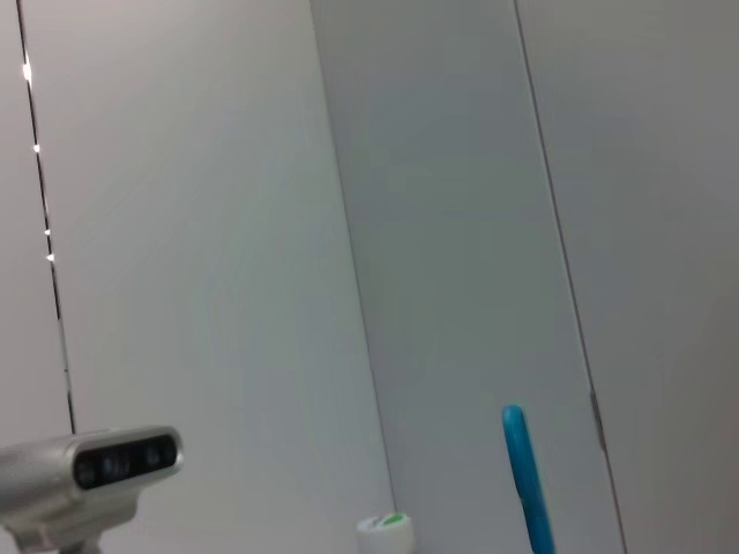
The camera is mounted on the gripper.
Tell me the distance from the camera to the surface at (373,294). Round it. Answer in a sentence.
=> The camera is 36 inches from the surface at (373,294).
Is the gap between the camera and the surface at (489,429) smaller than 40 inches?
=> Yes.
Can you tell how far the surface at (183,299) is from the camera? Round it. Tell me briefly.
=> Roughly 33 inches from the viewpoint.
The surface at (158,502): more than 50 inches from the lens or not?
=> No.
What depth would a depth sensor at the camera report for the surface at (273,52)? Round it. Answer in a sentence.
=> It's about 38 inches away.
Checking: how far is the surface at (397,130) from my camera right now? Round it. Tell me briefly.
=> Somewhere near 32 inches.
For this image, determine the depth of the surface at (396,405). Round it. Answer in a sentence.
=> It's about 35 inches away.
